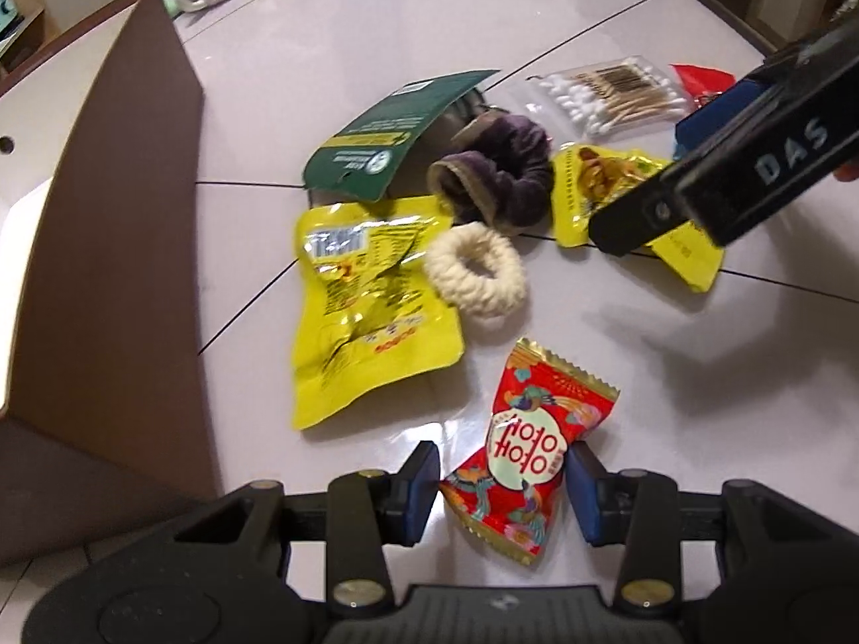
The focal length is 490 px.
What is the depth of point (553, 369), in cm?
16.7
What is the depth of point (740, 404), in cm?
20.3
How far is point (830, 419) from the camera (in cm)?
19.9
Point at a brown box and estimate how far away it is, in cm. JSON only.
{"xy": [96, 435], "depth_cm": 10.9}
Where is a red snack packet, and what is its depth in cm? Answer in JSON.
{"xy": [501, 492], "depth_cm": 14.7}
